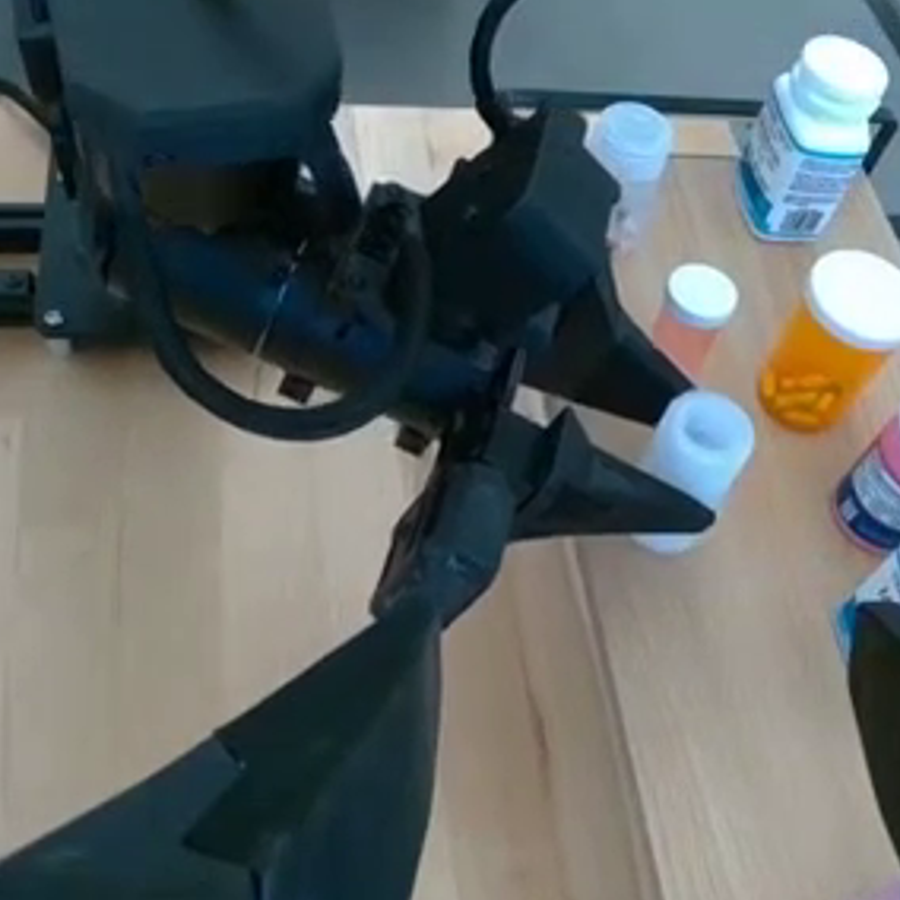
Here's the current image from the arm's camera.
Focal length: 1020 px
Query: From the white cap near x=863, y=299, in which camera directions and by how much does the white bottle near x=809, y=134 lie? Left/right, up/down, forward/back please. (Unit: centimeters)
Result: left: 0.5 / up: 8.2 / forward: 5.9
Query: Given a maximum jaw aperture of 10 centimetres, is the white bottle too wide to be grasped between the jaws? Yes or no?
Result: no
